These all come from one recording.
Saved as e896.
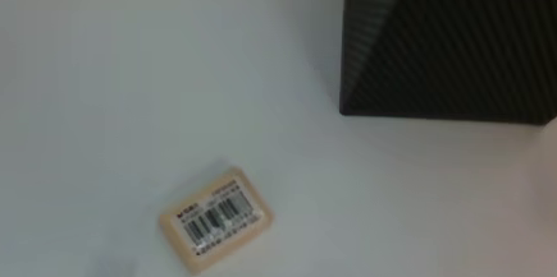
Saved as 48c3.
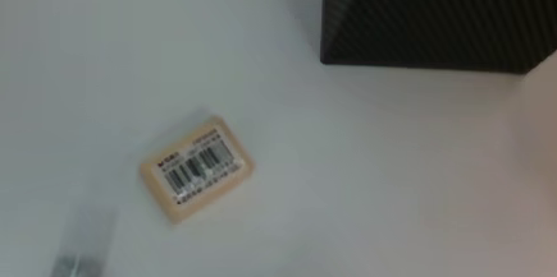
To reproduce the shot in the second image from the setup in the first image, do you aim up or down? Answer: down
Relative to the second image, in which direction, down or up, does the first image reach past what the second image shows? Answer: up
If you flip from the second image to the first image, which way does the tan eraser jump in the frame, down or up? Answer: down
